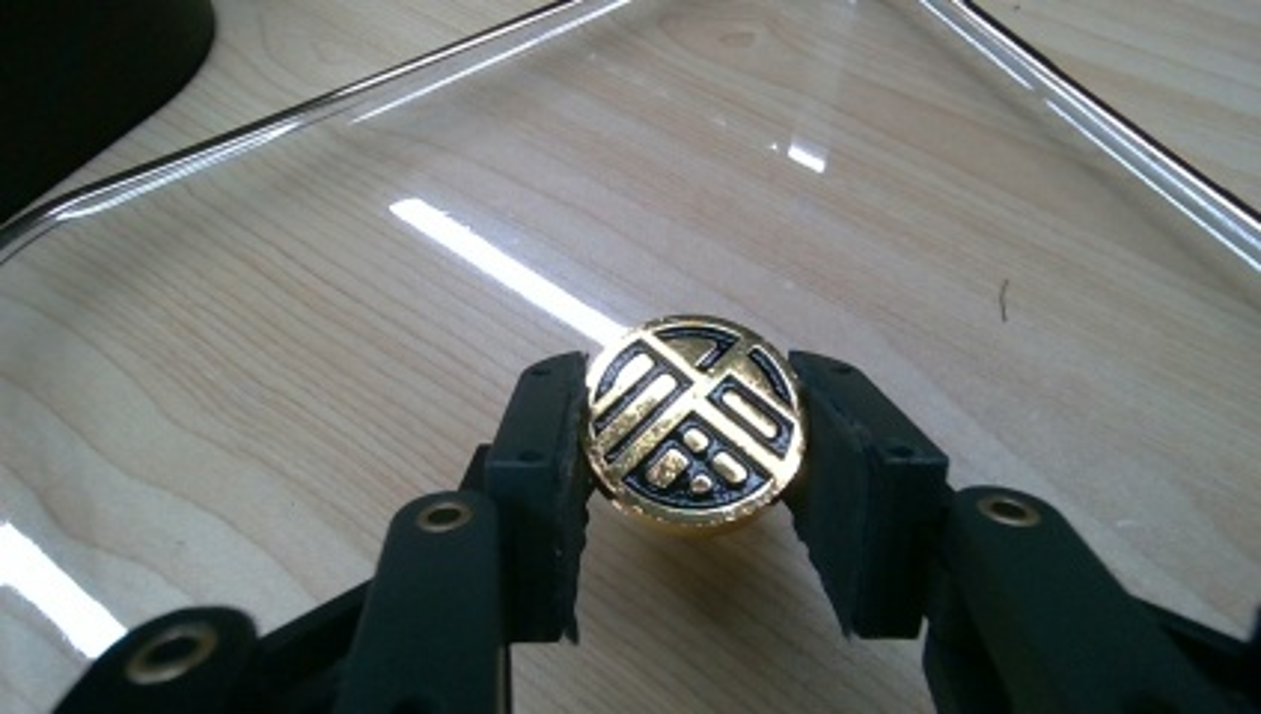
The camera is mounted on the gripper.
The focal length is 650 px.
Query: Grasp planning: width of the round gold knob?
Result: 1 in
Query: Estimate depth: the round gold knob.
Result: Depth: 3 in.
